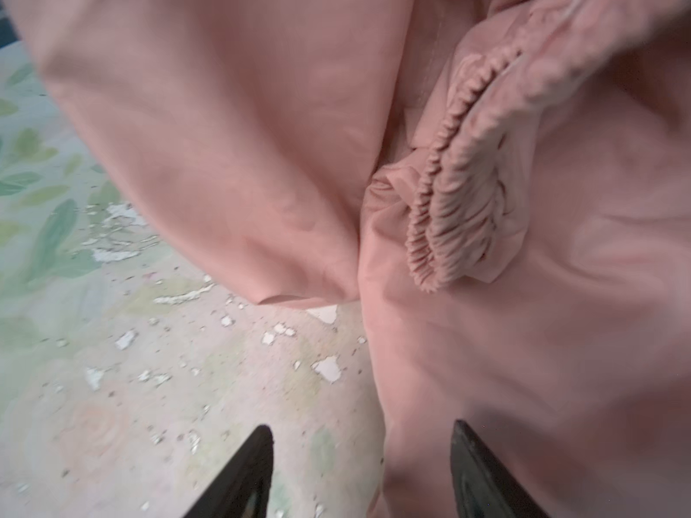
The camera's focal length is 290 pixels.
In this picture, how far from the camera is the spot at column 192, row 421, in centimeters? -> 16.4
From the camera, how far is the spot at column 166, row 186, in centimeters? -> 10.2
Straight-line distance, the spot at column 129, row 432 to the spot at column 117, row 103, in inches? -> 6.4
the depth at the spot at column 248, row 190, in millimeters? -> 110
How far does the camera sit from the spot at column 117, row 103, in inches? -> 3.3
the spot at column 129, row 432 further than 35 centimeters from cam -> No
